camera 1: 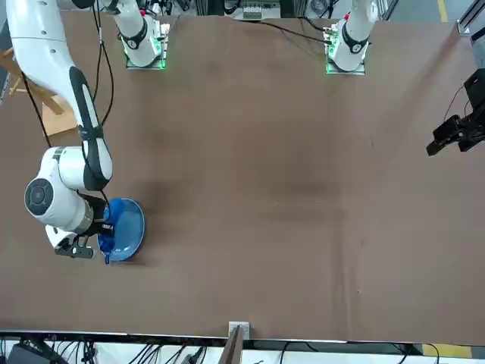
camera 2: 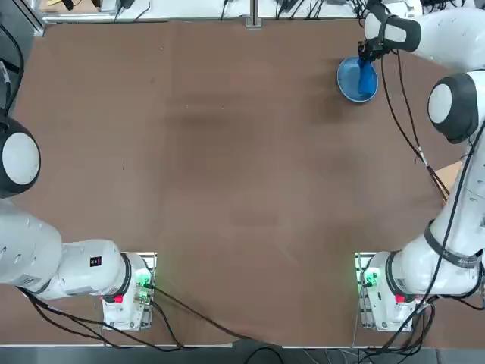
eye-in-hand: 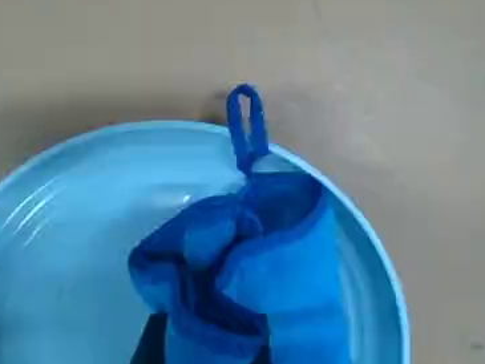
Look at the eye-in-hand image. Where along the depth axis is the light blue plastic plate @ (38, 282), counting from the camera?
22.0 centimeters
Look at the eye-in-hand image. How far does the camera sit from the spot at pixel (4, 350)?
22.1 centimeters
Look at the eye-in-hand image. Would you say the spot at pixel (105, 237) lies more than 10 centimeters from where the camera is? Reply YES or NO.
YES
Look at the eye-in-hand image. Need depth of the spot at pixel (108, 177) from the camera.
21.2 centimeters
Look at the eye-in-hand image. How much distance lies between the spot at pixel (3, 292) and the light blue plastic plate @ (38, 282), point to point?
1.5 centimeters
